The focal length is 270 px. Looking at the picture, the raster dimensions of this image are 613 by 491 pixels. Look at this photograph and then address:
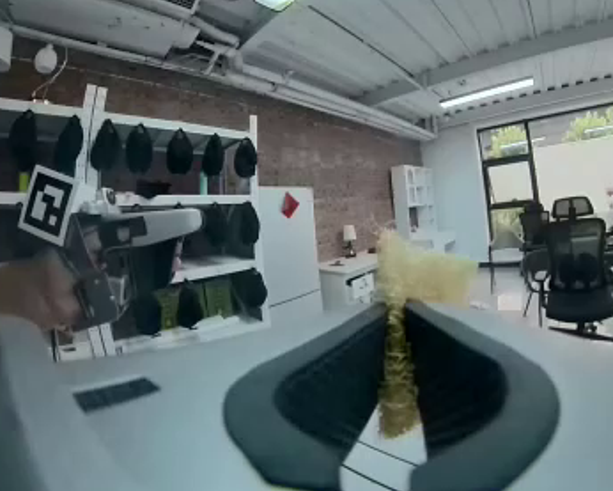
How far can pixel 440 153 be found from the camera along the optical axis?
4.339 metres

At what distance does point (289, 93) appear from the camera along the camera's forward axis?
2417 millimetres

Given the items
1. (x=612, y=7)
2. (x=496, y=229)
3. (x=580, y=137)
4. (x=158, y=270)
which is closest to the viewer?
(x=158, y=270)

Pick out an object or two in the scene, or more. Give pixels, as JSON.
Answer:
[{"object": "thin yellow sponge", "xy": [395, 332]}]

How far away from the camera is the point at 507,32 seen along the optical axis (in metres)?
1.508

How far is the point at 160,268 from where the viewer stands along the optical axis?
32.8cm

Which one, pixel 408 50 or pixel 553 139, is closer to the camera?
pixel 408 50

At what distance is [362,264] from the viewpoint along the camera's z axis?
282.9 centimetres

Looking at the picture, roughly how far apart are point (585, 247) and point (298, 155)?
2.907m

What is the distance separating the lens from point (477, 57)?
1970 millimetres

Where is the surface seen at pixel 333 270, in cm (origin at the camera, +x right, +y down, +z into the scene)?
(26.6, 25.0, 274.5)

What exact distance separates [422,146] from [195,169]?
415.8 centimetres

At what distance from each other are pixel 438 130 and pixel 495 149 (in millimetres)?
1162

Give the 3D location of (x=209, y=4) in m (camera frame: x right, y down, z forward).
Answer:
(-0.904, -1.738, 1.591)

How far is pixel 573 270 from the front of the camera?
4.825 feet

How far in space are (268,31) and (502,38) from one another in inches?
89.99

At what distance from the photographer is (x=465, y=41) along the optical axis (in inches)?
70.71

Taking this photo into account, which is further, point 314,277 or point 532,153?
point 532,153
